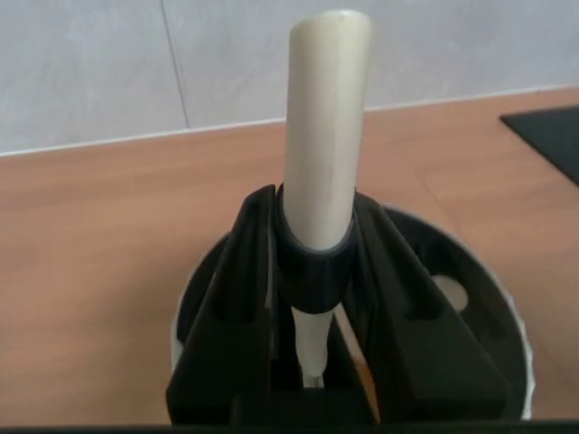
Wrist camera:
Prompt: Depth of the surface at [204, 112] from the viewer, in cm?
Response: 66.4 centimeters.

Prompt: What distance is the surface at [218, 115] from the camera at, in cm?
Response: 66.8 centimeters.

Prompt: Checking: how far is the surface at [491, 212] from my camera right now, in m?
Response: 0.531 meters.

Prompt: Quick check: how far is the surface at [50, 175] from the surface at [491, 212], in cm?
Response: 62.5 centimeters.

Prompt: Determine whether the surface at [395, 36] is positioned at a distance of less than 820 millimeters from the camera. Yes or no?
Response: Yes.

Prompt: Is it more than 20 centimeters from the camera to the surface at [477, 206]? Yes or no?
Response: Yes.

